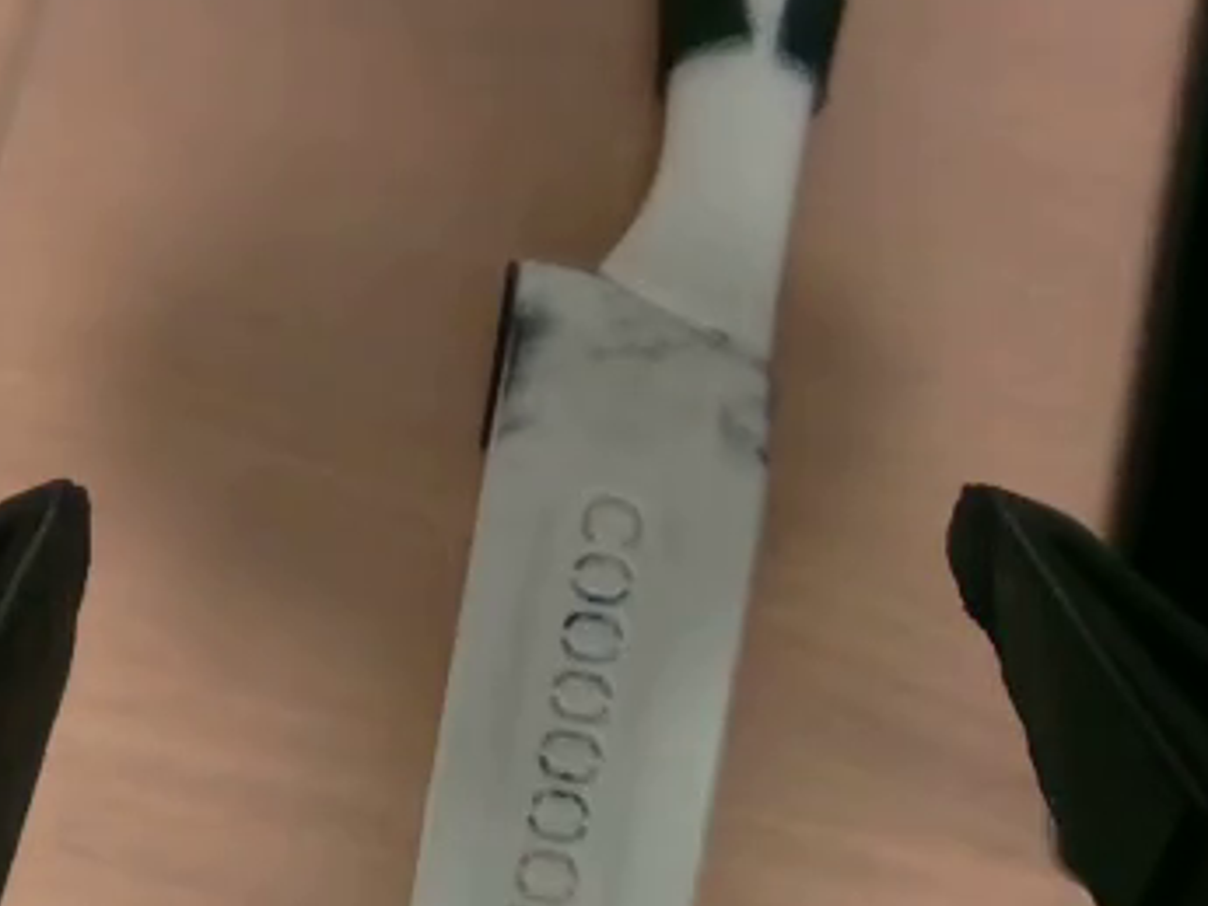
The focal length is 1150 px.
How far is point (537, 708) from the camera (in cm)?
15.8
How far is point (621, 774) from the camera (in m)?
0.16
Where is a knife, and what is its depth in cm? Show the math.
Location: (614, 543)
Opposite edges: (481, 509), (754, 552)
Apparent size = √((754 − 481)² + (552 − 509)²) = 276 px
Actual size ≈ 3.9 cm
Depth = focal length × actual size ÷ apparent size = 1150 × 3.9 ÷ 276 = 16.2 cm
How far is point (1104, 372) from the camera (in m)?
0.18
